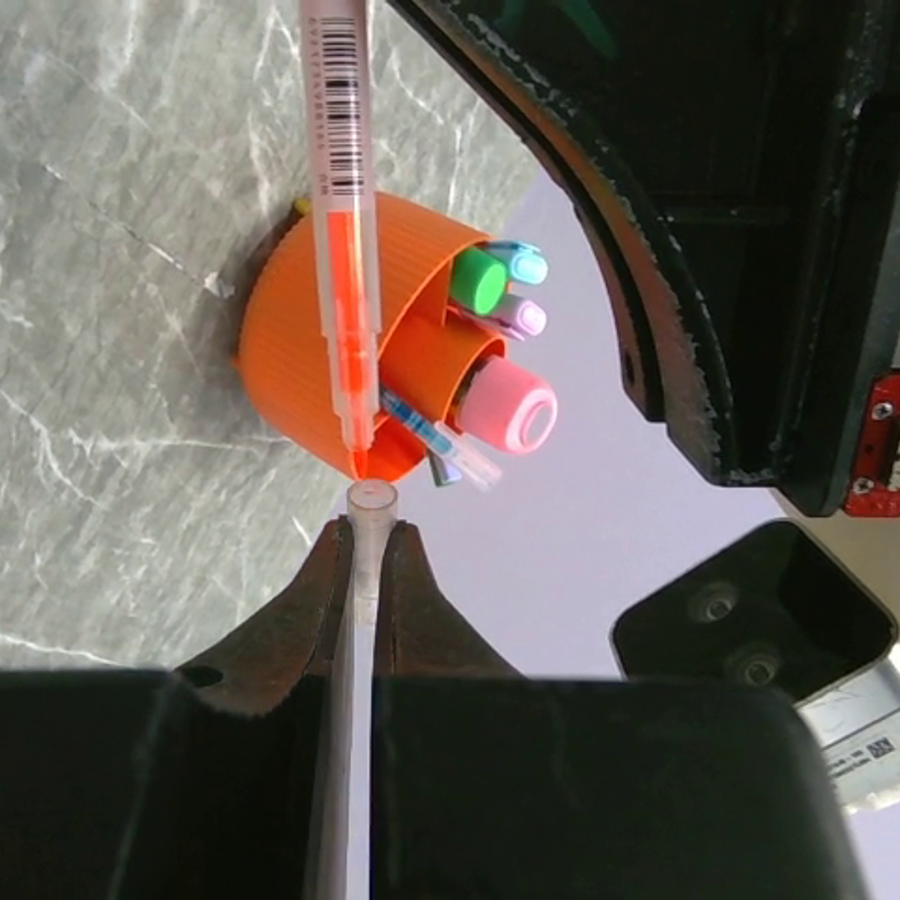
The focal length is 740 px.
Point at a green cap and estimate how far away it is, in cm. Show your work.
Pixel: (479, 272)
Opposite edges: (452, 269), (503, 294)
Apparent span = sqrt((503 - 452)^2 + (294 - 269)^2) = 57 px
Physical span: about 2.7 cm
Distance from the camera = focal length * physical span / apparent span = 740 * 2.7 / 57 = 35.1 cm
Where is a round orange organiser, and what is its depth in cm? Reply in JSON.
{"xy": [432, 345], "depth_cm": 37.0}
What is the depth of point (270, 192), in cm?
36.3
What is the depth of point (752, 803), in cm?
3.0
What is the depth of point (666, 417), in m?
0.12
